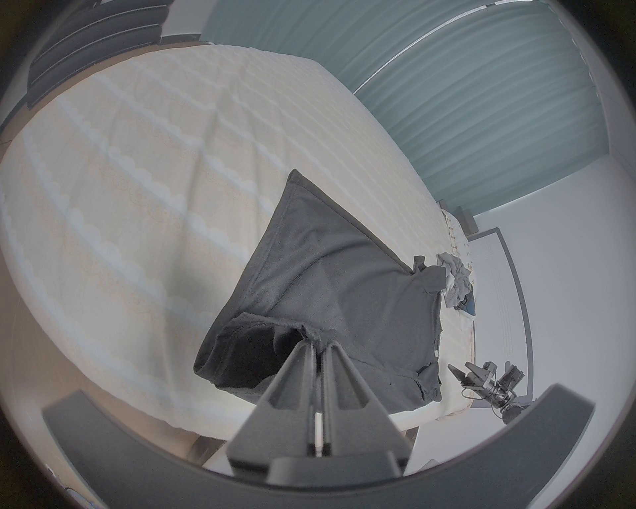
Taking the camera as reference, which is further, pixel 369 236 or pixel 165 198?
pixel 369 236

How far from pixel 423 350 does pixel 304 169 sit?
50.8cm

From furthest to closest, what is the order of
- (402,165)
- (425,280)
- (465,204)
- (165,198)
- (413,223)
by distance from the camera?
(465,204) > (402,165) > (413,223) > (425,280) > (165,198)

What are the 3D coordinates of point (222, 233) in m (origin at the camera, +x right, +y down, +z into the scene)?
(-0.099, -0.022, 0.166)

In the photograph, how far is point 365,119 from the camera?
2.312 feet

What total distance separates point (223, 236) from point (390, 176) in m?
0.622

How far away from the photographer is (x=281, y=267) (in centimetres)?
19.4

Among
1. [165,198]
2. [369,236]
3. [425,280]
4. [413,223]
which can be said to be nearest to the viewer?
[165,198]

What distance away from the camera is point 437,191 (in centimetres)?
145.8

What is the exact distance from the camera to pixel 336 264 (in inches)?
9.92

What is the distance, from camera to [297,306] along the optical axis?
19.2cm

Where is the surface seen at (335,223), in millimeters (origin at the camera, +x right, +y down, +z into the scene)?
(31, -51, 277)

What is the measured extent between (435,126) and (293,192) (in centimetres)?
157.2

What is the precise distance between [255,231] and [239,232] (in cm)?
2.0

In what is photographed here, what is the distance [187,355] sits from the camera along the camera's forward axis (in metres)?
0.114

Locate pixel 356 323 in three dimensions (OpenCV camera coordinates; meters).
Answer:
(0.060, 0.104, 0.245)

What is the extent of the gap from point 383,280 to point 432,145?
1534 millimetres

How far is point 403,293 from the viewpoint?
0.364m

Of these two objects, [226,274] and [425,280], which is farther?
[425,280]

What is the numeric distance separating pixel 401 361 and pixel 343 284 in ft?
0.748

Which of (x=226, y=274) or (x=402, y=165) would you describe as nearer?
(x=226, y=274)

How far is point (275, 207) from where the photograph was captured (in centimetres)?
21.9

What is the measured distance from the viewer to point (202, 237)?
5.98 inches
